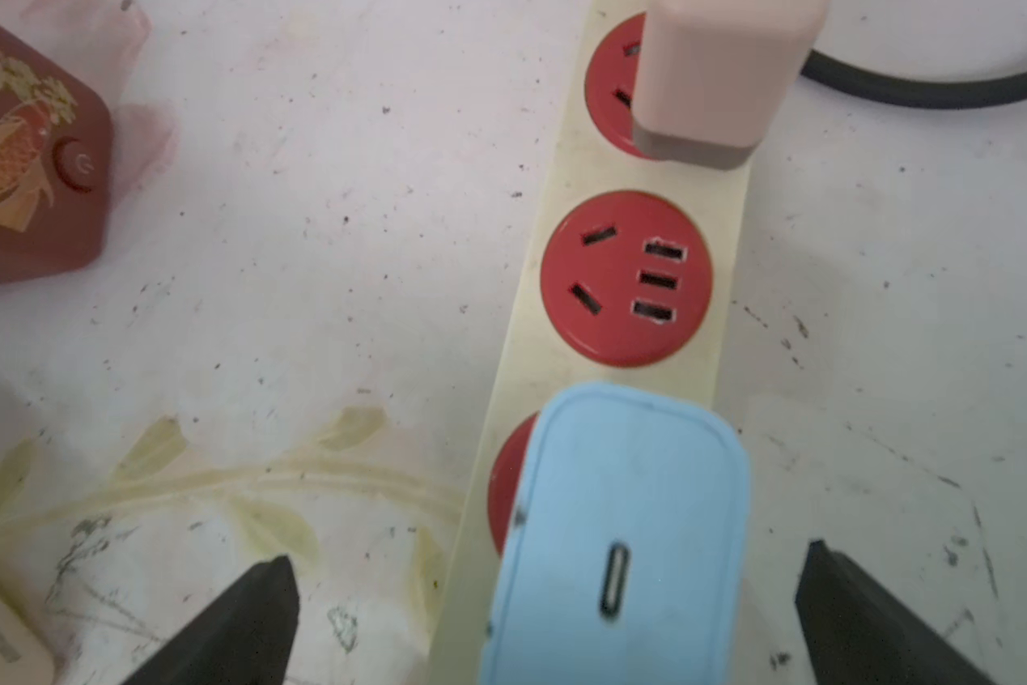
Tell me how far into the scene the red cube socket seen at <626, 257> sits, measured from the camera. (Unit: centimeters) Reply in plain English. The estimated depth of the red cube socket seen at <626, 257> from the camera is 11.7 centimeters.
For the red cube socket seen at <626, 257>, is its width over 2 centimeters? Yes.
